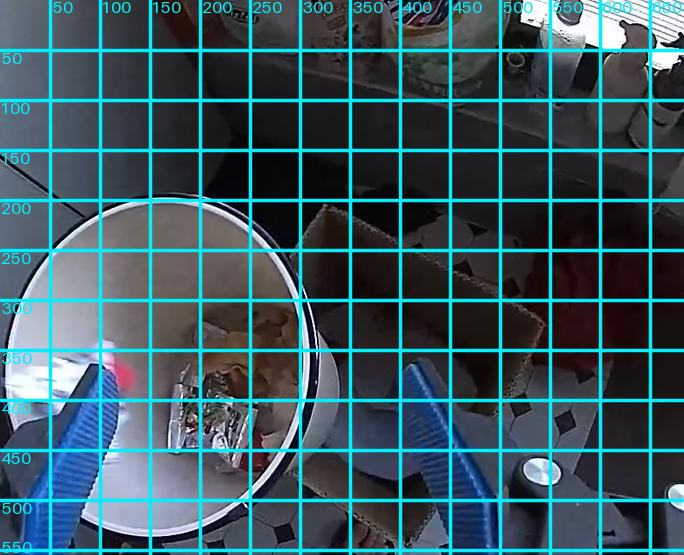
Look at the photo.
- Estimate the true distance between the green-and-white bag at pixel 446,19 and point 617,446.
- 79.2 cm
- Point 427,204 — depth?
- 105.6 cm
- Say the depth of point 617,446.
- 86.7 cm
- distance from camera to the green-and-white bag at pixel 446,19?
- 57.1 cm
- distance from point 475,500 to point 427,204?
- 100.5 cm
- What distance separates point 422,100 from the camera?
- 72.0 cm
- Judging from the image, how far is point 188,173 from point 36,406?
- 68.6 cm
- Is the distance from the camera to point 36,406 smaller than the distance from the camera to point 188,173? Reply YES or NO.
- YES
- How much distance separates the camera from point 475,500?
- 7.8 cm
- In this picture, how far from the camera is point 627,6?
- 53.0 cm
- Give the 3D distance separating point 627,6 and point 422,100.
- 32.4 cm
